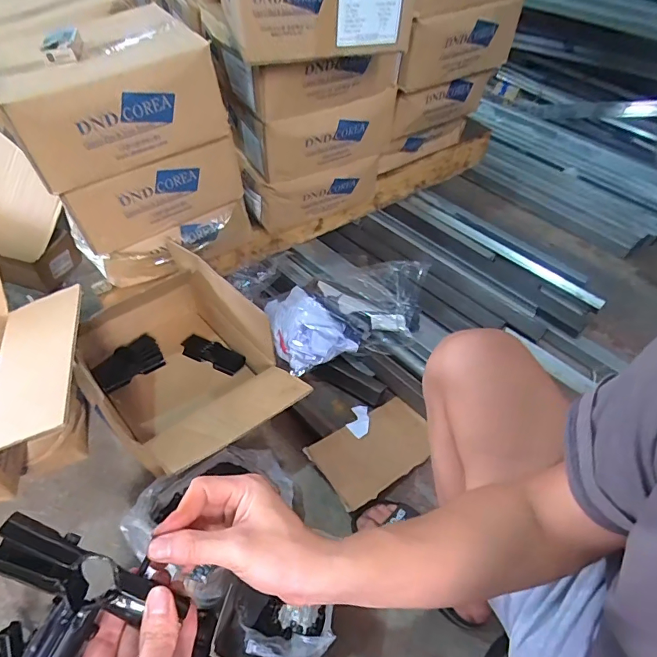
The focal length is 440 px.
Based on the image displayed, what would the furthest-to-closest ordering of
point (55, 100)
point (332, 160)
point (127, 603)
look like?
point (332, 160) → point (55, 100) → point (127, 603)

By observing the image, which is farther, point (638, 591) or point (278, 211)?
point (278, 211)

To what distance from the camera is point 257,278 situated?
1.00 m

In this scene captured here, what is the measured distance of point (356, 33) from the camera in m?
0.73

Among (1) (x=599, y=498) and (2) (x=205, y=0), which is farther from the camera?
(2) (x=205, y=0)

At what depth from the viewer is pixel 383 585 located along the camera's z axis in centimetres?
33.4

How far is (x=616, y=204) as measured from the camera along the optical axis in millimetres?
1548

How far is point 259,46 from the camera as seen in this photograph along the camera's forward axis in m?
0.71

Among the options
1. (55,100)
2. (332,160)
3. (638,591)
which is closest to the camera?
(638,591)

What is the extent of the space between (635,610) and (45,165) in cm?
84.7

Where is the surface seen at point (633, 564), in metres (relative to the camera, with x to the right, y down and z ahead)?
(0.211, 0.165, 0.304)

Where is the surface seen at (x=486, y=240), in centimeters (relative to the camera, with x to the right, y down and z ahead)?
(42.1, -23.1, 122.7)

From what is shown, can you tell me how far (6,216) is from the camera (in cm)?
102.9

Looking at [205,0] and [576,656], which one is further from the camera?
[205,0]

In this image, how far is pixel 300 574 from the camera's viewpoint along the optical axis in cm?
30.5

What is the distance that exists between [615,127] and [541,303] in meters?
1.14

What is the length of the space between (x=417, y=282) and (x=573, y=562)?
0.78 meters

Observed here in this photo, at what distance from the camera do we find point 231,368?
925mm

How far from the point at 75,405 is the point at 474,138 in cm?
126.8

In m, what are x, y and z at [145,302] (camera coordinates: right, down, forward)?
(-0.386, -0.051, 0.920)

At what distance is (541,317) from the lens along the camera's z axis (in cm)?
108.7

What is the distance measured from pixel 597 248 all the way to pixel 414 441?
95.7 centimetres

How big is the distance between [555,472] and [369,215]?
97.7 cm
